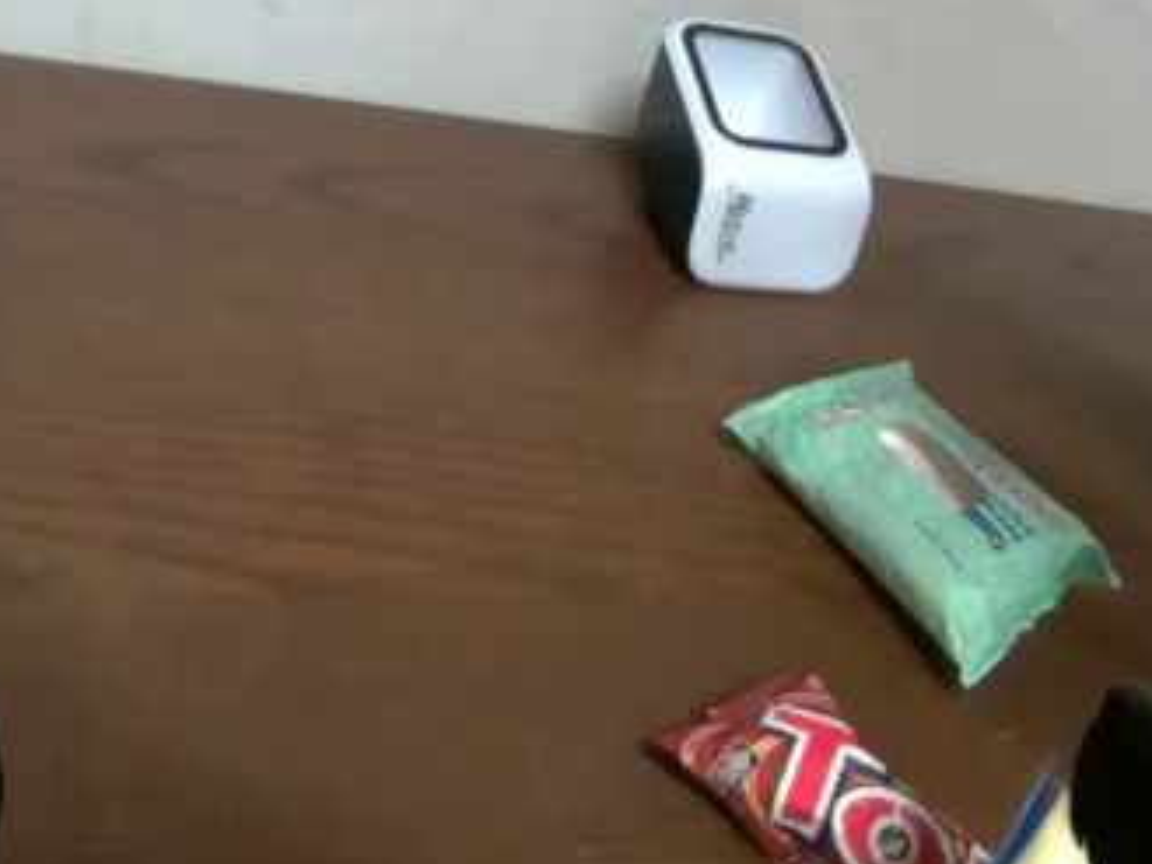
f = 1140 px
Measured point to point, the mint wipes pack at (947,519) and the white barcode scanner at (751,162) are 192 millimetres apart.
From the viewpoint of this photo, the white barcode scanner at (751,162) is 497 millimetres away.
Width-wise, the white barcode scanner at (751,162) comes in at 113 millimetres.
